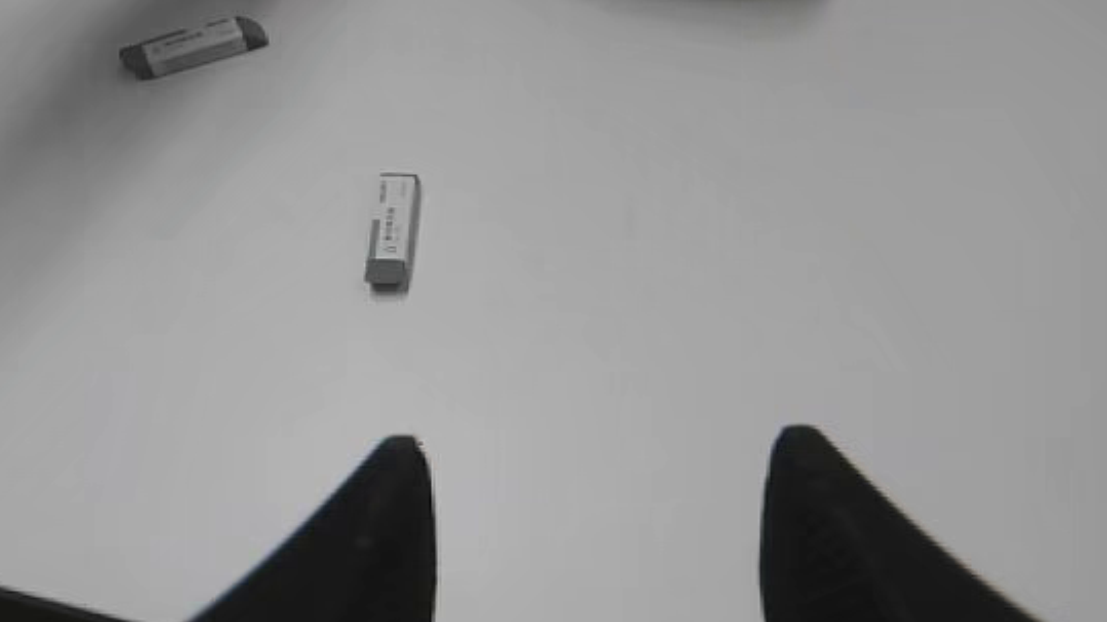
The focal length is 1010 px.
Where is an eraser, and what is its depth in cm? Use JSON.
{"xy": [161, 56], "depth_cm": 46.1}
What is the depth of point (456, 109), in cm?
46.5
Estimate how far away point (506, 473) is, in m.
0.36
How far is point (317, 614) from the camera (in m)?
0.08
